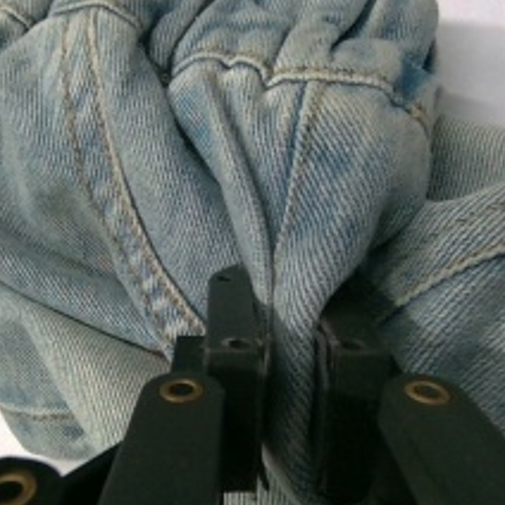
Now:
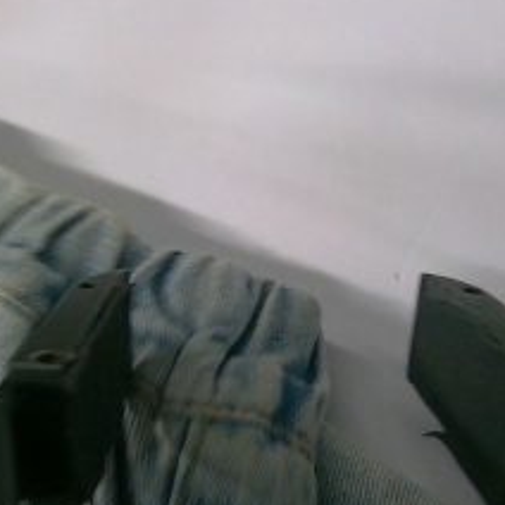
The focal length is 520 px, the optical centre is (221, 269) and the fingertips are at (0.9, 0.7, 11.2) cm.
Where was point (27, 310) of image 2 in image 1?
[129, 18]
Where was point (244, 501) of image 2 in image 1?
[368, 145]
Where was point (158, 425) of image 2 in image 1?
[270, 94]
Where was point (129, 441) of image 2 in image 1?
[241, 116]
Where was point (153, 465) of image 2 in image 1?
[270, 127]
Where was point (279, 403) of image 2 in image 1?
[400, 75]
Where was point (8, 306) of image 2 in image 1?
[110, 13]
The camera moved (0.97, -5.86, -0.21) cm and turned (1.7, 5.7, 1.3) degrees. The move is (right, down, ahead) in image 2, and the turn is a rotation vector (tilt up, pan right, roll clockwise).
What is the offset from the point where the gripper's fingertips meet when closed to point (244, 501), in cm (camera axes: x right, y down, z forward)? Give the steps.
Same point in image 1: (368, 145)
Lens distortion: small
Corrected for the turn = (368, 145) rotated by (-1.7, -5.7, -1.3) degrees = (310, 161)
Parallax in y = 161 - 501 = -340 px
Pixels from centre = 161 - 269 = -108 px
Depth = (focal length × move down - pixels from centre × move ahead) / parallax = (520 × (-5.86) - (-108) × (-0.21)) / (-340) = (-3047.2 - 22.68) / (-340) = -3069.88 / (-340) = 9.0 cm
Right of the camera = (x - centre x) × depth / focal length = (244 - 221) × 9.0 / 520 = 0.4 cm
Down from the camera = (y - centre y) × depth / focal length = (501 - 269) × 9.0 / 520 = 4.0 cm
Offset = (right, down, depth) - fingertips = (0.4, 4.0, 9.0) - (0.9, 0.7, 11.2) = (-0.5, 3.3, -2.2) cm
Between the fingers? no
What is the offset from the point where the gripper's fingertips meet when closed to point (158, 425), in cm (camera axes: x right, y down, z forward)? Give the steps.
Same point in image 1: (270, 94)
Lens distortion: small
Corrected for the turn = (270, 94) rotated by (-1.7, -5.7, -1.3) degrees = (214, 111)
Parallax in y = 111 - 425 = -314 px
Pixels from centre = 111 - 269 = -158 px
Depth = (focal length × move down - pixels from centre × move ahead) / parallax = (520 × (-5.86) - (-158) × (-0.21)) / (-314) = (-3047.2 - 33.18) / (-314) = -3080.38 / (-314) = 9.8 cm
Right of the camera = (x - centre x) × depth / focal length = (158 - 221) × 9.8 / 520 = -1.2 cm
Down from the camera = (y - centre y) × depth / focal length = (425 - 269) × 9.8 / 520 = 2.9 cm
Offset = (right, down, depth) - fingertips = (-1.2, 2.9, 9.8) - (0.9, 0.7, 11.2) = (-2.1, 2.2, -1.4) cm
Between the fingers? maybe
